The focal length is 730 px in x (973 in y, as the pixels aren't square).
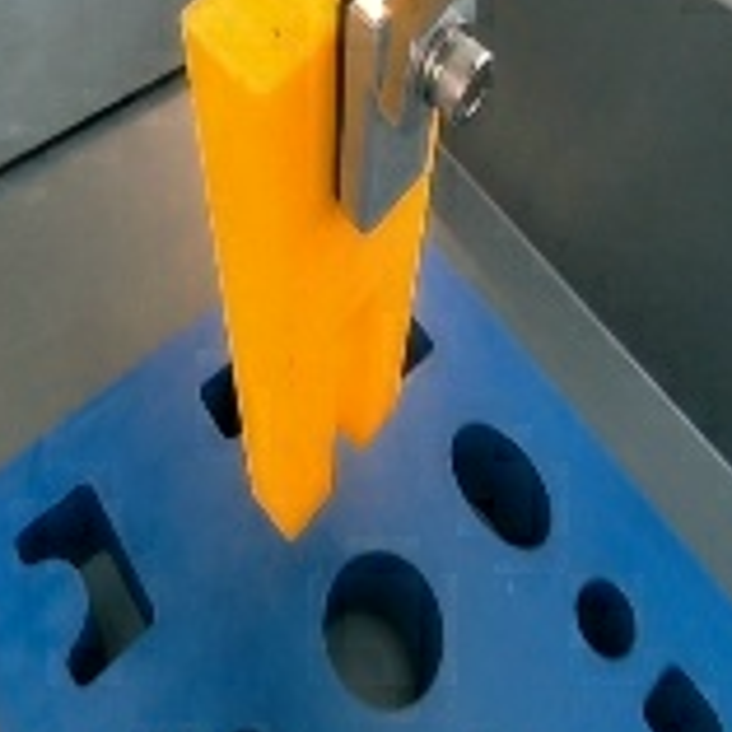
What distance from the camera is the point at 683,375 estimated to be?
38.5cm

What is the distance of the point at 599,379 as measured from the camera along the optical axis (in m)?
0.390

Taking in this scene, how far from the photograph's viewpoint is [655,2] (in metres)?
0.343

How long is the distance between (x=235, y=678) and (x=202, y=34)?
180mm

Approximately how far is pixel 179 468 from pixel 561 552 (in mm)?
148

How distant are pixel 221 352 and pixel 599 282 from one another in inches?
8.34

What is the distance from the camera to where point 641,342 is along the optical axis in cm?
39.5

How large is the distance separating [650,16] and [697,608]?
0.200 m

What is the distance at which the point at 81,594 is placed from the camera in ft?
0.835

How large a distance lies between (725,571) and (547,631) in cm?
12.6

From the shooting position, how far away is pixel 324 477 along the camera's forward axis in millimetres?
253

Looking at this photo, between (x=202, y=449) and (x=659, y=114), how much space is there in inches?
9.69

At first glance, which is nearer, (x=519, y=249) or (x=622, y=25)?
(x=622, y=25)

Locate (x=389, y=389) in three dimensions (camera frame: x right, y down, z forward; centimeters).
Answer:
(0.7, 0.5, 24.8)

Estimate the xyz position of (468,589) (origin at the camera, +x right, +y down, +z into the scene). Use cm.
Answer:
(3.7, 6.1, 27.9)

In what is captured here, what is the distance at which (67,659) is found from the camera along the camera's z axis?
0.807 feet

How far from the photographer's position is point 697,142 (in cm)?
34.8

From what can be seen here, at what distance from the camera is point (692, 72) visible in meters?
0.341

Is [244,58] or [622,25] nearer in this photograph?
[244,58]

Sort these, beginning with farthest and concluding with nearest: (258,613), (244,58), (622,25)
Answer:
1. (622,25)
2. (258,613)
3. (244,58)

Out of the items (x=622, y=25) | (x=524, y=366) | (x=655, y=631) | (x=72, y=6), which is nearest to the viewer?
(x=655, y=631)

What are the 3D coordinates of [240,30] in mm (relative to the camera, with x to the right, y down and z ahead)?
(-22, -44, 121)
